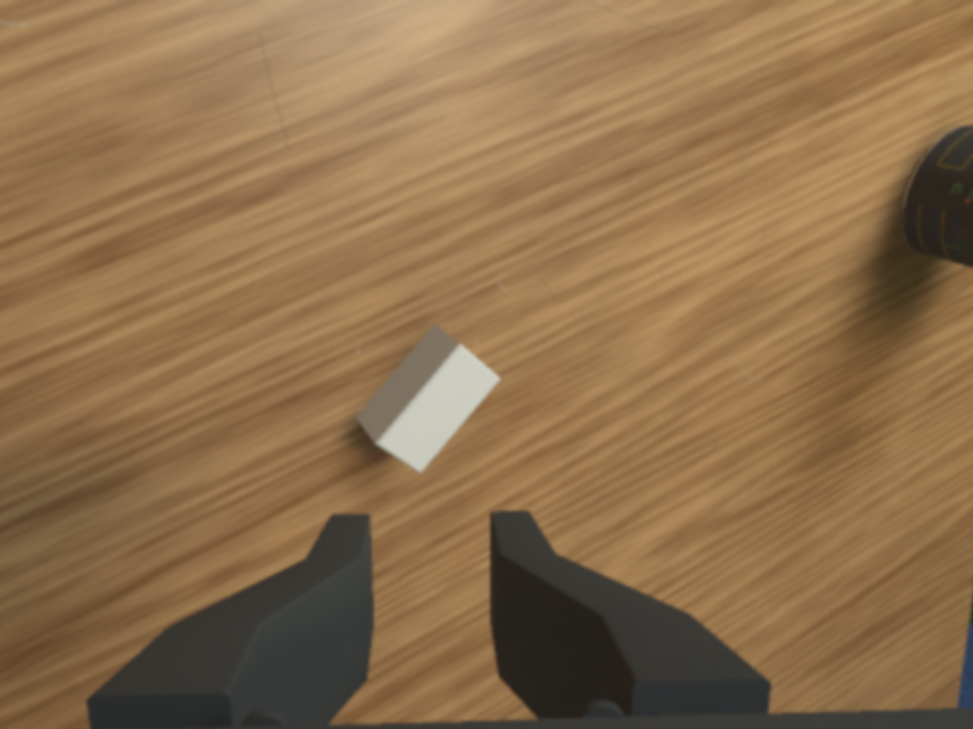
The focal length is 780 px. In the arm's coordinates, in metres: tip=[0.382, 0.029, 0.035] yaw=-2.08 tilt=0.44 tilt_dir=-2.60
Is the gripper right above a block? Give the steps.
Block: at (427, 400)
Where the gripper would land: (281, 346)
Error right in the image ≈ 0.038 m
Error up in the image ≈ -0.017 m
Image right, in the arm's axes = (cos(yaw), sin(yaw)) = (cos(-2.08), sin(-2.08)) = (-0.487, -0.873)
Image up, in the arm's axes = (-sin(yaw), cos(yaw)) = (0.873, -0.487)
Move = error right * image right + error up * image up = 0.038 * (-0.487, -0.873) + (-0.017) * (0.873, -0.487) = (-0.033, -0.025) m
Goal = tip + move = (0.382, 0.029) + (-0.033, -0.025) = (0.349, 0.004) m
Distance to move = sqrt((-0.033)^2 + (-0.025)^2) = 0.041 m
Lined up (within 0.02 m)? 0.041 >= 0.02, so no
